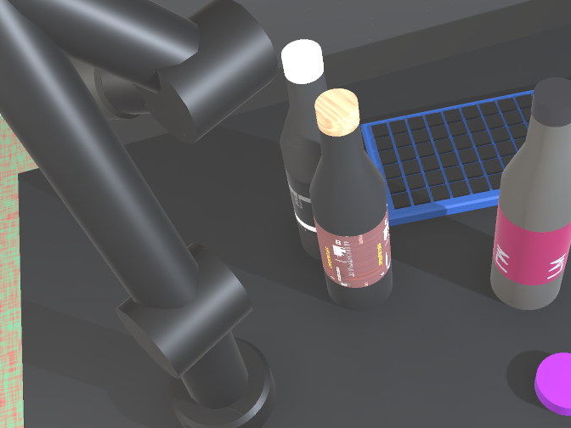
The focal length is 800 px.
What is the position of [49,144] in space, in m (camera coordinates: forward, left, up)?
(0.451, 0.134, 0.039)

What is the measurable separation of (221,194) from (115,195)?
1.125 feet

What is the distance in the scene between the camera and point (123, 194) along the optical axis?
48.2 centimetres

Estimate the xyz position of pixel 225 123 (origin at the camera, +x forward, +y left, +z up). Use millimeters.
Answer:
(882, 66, 100)

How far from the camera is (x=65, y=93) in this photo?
444 mm

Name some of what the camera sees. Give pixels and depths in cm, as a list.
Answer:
- keyboard [491,131]: 79.7 cm
- bottle [350,208]: 59.9 cm
- cap [567,384]: 62.9 cm

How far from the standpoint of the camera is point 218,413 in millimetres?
634

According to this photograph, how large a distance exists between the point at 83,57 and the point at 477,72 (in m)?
0.536

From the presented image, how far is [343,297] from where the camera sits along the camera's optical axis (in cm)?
70.1

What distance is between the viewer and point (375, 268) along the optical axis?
0.666 m

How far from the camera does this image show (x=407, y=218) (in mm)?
756

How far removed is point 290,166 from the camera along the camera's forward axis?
65.9cm

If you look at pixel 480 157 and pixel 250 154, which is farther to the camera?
pixel 250 154

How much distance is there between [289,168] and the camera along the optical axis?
0.662 metres

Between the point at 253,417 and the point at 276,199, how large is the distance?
0.247m

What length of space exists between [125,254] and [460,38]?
29.09 inches
